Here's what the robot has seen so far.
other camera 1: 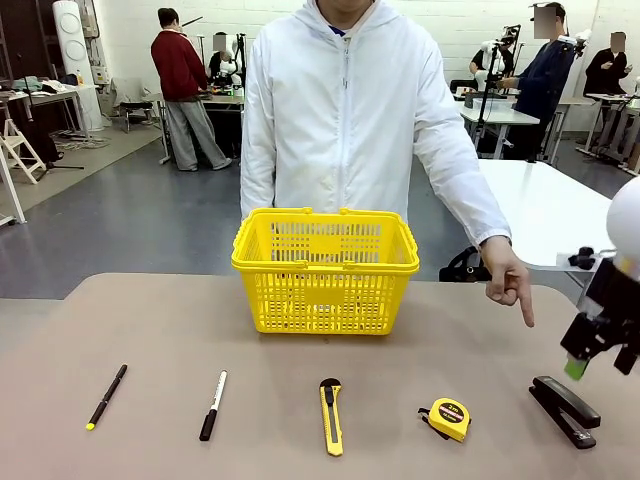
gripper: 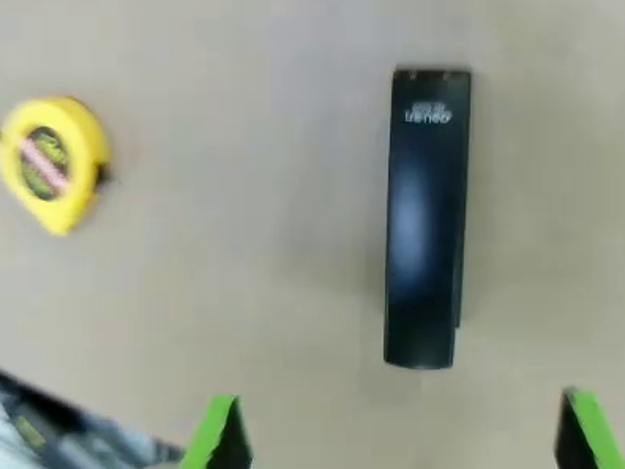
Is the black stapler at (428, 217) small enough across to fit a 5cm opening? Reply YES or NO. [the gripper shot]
YES
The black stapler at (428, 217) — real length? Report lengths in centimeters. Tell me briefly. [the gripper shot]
Roughly 11.3cm.
